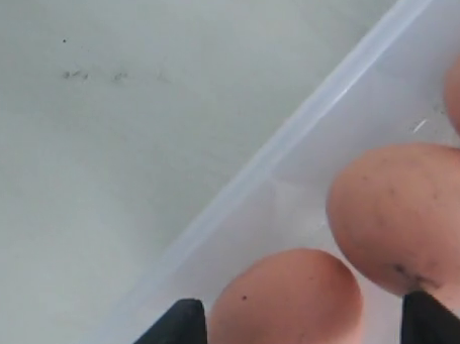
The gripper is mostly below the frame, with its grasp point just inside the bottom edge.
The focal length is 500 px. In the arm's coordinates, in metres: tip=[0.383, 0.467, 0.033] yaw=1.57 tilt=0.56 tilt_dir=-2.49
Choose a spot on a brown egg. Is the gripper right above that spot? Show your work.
Brown egg: pixel (285, 327)
Going straight down, the gripper lands at: (314, 327)
Offset right in the picture ≈ -0.007 m
Offset up in the picture ≈ 0.000 m
Picture right, in the arm's axes = (cos(yaw), sin(yaw)) = (cos(1.57), sin(1.57)) = (0.001, 1.000)
Picture up, in the arm's axes = (-sin(yaw), cos(yaw)) = (-1.000, 0.001)
Move = offset right × picture right + offset up × picture up = -0.007 × (0.001, 1.000) + 0.000 × (-1.000, 0.001) = (0.000, -0.007) m
New position = tip + move = (0.383, 0.467) + (0.000, -0.007) = (0.383, 0.460) m
Distance to move = √(0.000² + (-0.007)²) = 0.007 m
Lined up (within 0.02 m)? 0.007 < 0.02, so yes
